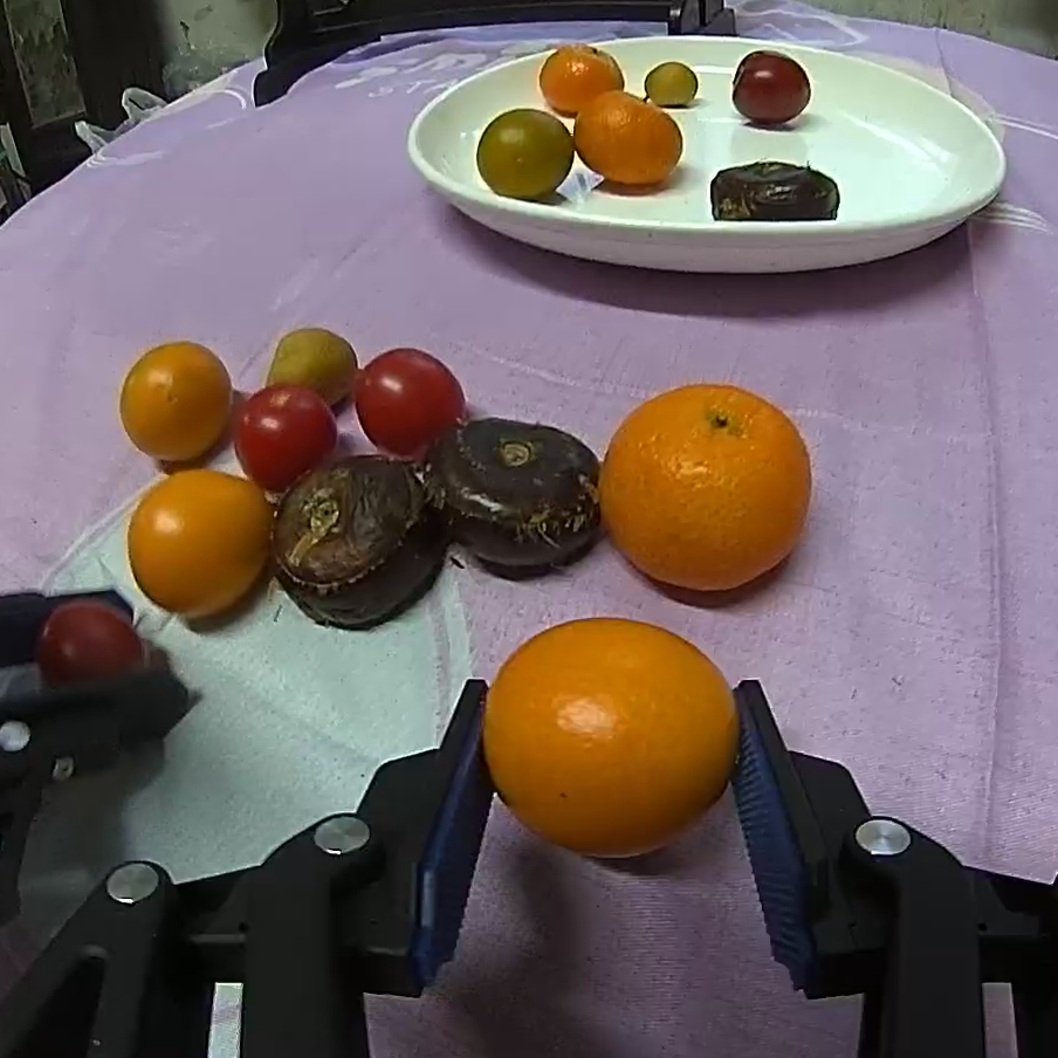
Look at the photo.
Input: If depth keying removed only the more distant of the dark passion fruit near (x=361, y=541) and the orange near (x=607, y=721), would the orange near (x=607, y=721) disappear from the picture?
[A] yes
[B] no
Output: B
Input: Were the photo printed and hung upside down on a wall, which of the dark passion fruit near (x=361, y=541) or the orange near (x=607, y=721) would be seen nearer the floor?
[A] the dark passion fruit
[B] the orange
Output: A
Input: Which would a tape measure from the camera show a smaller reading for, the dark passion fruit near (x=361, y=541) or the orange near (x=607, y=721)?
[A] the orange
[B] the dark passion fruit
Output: A
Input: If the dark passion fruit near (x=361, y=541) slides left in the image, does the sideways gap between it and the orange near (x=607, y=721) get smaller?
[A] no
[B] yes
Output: A
